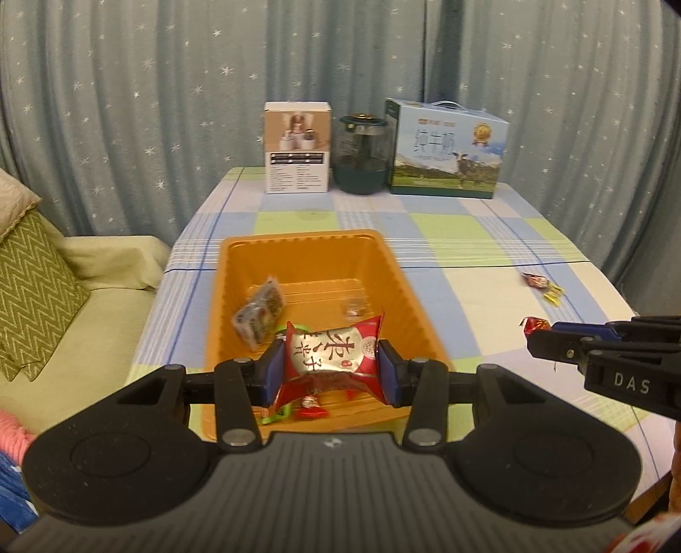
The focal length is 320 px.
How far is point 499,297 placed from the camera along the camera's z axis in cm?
43.4

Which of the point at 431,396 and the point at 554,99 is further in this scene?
the point at 554,99

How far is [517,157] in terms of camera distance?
865 mm

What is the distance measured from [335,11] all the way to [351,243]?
0.672 m

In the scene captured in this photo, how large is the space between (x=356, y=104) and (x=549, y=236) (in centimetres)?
61.5

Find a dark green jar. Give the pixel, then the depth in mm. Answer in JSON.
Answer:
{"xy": [361, 155], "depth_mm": 637}

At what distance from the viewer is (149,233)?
3.231 ft

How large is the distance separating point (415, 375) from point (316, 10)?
0.852 meters

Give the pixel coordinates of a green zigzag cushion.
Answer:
[30,289]

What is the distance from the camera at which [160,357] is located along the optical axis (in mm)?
322

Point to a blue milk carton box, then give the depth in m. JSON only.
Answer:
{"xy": [445, 149], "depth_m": 0.639}

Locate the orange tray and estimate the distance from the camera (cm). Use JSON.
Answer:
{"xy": [298, 245], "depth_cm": 41.8}

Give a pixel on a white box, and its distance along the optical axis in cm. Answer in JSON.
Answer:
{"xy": [297, 147], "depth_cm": 61.5}

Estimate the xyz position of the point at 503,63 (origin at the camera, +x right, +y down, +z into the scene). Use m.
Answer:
(0.493, -0.594, 0.673)

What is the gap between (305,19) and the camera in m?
0.611

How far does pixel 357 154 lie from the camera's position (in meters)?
0.634

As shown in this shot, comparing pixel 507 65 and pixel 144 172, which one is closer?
pixel 507 65

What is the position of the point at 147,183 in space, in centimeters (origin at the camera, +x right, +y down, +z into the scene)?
(-57.0, -26.6, 83.8)

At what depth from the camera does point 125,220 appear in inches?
37.43

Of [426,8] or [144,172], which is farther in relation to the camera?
[144,172]

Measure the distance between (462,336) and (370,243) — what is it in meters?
0.175

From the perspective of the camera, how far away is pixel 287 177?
65.1cm
